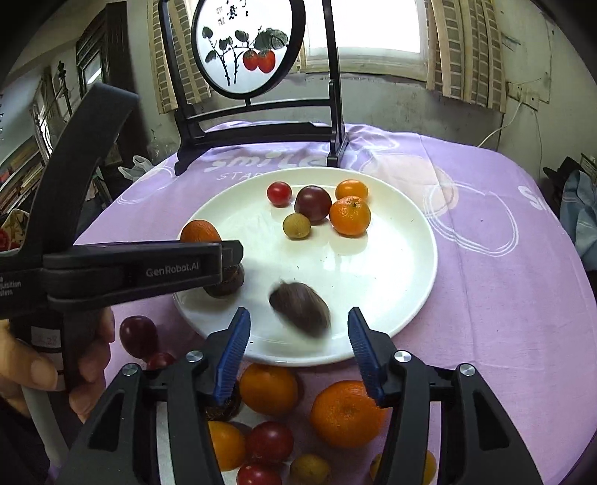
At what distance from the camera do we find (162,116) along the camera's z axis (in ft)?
3.520

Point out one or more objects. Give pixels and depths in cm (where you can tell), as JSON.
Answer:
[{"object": "cherry tomato", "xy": [279, 193], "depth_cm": 27.4}, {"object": "standing screen", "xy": [248, 44]}, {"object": "tablecloth", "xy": [503, 298]}, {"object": "plate", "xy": [410, 283], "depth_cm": 17.5}, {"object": "mandarin", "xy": [349, 216], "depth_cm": 22.1}]

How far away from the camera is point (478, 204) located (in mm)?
246

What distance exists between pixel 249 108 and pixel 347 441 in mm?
488

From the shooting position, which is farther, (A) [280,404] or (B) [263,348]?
(B) [263,348]

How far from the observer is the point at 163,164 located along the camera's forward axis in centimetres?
47.0

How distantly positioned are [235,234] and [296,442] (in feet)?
0.714

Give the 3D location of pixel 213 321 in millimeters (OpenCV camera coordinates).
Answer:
(-67, 53, 165)

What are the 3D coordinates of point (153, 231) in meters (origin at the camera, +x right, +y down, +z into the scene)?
(-0.217, -0.033, 0.293)

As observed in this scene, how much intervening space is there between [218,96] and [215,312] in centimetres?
119.4

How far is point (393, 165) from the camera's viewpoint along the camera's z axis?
330mm

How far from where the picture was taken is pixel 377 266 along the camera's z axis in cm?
20.5

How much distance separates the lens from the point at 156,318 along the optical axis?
0.194m

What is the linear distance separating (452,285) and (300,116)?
101.8 cm

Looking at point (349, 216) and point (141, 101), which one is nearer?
point (349, 216)

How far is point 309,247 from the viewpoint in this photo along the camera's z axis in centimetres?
23.2

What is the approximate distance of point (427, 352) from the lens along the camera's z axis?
0.148 meters
